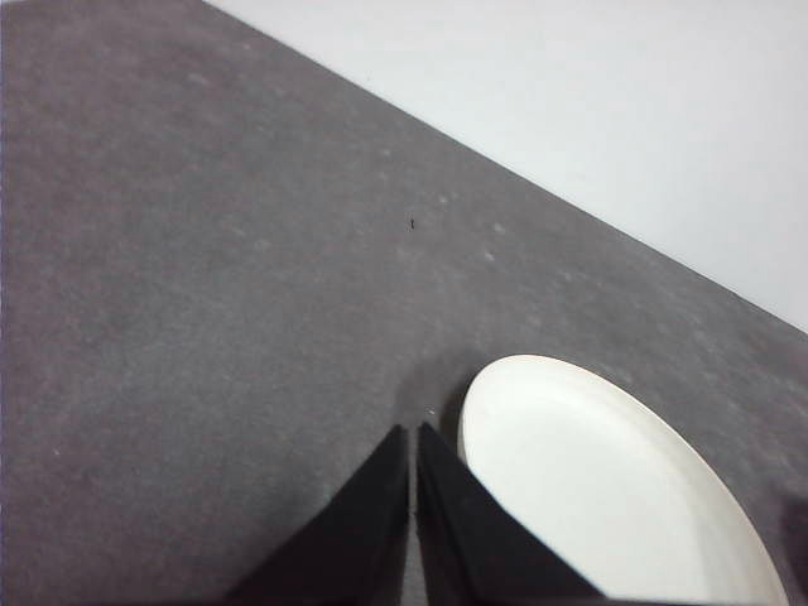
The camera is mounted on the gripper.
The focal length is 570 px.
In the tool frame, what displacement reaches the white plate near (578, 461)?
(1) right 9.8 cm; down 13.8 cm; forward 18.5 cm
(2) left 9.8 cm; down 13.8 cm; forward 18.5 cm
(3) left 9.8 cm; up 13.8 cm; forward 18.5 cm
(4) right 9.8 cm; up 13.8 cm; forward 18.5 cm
(1) right 9.8 cm; down 13.8 cm; forward 18.5 cm
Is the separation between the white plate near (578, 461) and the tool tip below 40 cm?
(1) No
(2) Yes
(2) Yes
